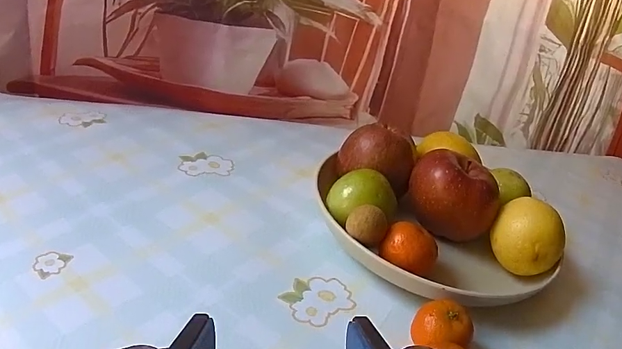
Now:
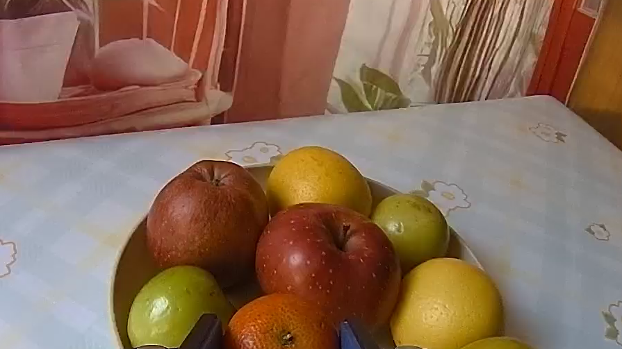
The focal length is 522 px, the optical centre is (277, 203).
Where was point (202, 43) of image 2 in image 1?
[363, 74]
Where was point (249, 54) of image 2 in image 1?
[395, 89]
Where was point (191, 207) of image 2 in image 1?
[374, 139]
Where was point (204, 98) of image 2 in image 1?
[356, 117]
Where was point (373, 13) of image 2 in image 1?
[489, 73]
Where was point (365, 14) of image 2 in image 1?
[483, 73]
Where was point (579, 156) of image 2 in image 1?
out of view
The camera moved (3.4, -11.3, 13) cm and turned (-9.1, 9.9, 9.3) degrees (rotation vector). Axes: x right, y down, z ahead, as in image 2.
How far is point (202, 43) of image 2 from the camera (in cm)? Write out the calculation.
Same point in image 1: (363, 74)
Lens distortion: too large to triangulate
Depth by eye ≈ 45.5 cm
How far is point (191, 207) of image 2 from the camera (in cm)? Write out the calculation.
Same point in image 1: (374, 139)
Lens distortion: small
With the camera's turn undone = (374, 139) rotated by (9.1, -9.9, -9.3) degrees = (266, 46)
Shift in y = 46 − 207 = -161 px
Pixels from centre = 46 − 203 = -157 px
Depth = (focal length × move down − pixels from centre × move ahead) ÷ shift = (522 × (-11.3) − (-157) × 13) ÷ (-161) = (-5898.6 − (-2041)) ÷ (-161) = -3857.6 ÷ (-161) = 24.0 cm
